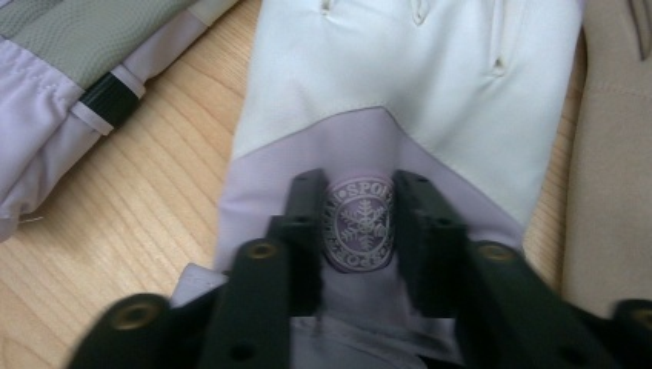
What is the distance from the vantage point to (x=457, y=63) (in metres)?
0.113

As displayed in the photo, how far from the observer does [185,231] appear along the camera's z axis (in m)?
0.133

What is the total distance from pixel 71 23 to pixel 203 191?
0.080 m

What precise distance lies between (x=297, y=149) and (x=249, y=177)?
1.9 centimetres

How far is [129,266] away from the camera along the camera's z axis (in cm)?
13.0

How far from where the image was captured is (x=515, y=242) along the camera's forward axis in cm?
10.5

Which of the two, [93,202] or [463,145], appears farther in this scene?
[93,202]

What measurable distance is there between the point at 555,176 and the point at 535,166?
32 mm

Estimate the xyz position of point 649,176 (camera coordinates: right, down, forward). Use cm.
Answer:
(11.9, -0.3, 12.1)

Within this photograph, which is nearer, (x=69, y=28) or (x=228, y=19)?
(x=69, y=28)

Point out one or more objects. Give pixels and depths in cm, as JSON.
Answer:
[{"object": "round snowflake badge", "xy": [359, 225], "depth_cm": 9.8}, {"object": "beige glove", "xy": [615, 154], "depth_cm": 12.4}]

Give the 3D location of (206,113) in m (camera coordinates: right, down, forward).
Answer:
(-0.052, -0.032, 0.148)

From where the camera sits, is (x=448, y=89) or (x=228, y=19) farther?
(x=228, y=19)

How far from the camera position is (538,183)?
11.3 cm

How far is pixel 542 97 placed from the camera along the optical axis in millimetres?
109

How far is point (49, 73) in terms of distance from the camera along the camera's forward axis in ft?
0.394

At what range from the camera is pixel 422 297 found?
78 millimetres

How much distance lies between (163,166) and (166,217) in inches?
0.87
